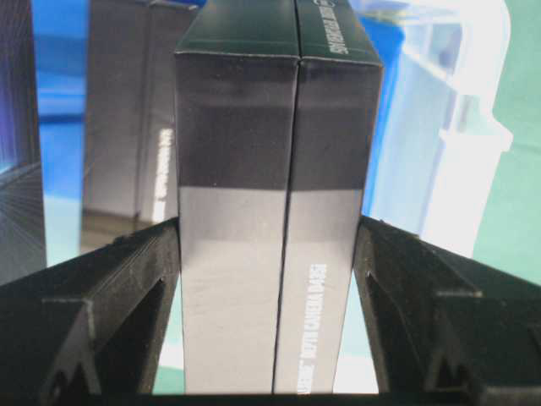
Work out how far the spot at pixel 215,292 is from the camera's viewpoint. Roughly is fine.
about 16 cm
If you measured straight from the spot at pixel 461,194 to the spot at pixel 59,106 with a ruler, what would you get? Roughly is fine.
about 26 cm
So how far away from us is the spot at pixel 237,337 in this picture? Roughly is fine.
about 17 cm
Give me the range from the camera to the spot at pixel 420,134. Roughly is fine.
about 26 cm
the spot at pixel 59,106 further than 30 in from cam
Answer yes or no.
no
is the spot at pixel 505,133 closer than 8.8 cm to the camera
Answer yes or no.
no
